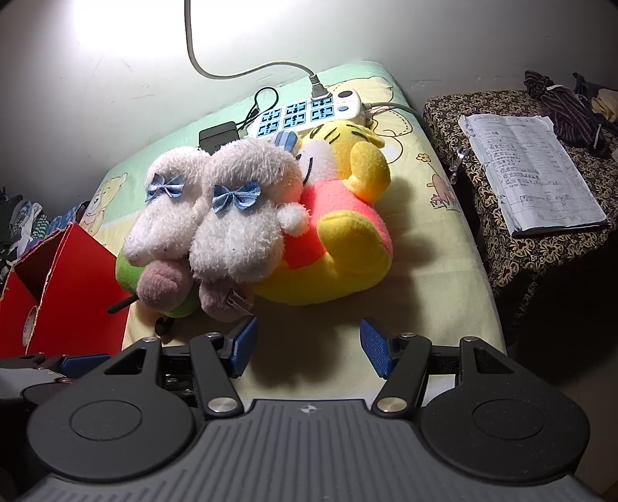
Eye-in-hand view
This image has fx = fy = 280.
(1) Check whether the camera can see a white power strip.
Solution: Yes.
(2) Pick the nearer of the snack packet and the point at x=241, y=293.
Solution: Not in frame.
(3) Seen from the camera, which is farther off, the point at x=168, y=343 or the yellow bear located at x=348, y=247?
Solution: The point at x=168, y=343.
